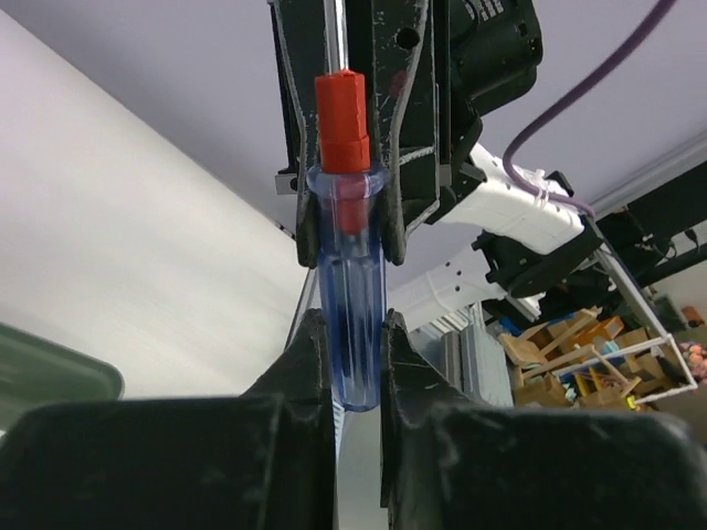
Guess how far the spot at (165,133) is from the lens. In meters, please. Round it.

0.78 meters

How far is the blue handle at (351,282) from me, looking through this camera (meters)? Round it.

0.12 meters

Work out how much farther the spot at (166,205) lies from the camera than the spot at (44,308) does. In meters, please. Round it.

0.19 meters

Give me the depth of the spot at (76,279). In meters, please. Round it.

0.51 meters

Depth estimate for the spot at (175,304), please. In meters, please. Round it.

0.59 meters

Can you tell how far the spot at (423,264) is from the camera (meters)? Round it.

0.98 meters

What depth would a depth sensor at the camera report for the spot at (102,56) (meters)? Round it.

0.71 meters

